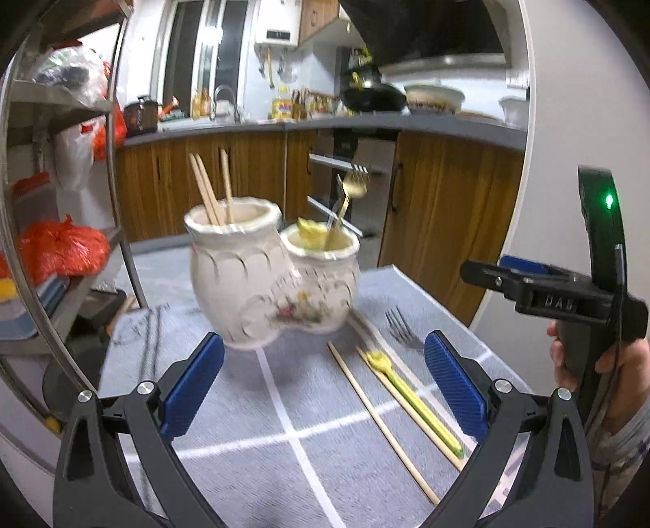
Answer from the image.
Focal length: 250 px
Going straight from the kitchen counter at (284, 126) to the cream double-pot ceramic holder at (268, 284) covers 1.519 meters.
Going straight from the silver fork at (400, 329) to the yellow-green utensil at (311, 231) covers 0.165 meters.
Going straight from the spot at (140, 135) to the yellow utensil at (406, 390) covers 1.817 meters.
